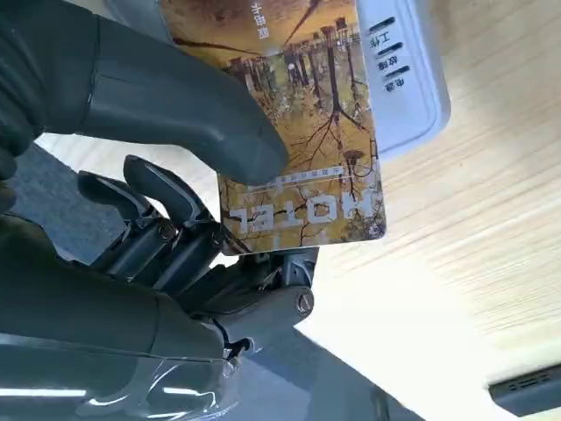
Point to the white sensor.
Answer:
(411,83)

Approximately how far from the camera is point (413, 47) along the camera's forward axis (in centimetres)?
9.9

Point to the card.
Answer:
[312, 167]

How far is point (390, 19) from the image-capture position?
9.5cm

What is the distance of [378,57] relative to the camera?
102 millimetres

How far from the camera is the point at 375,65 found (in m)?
0.103
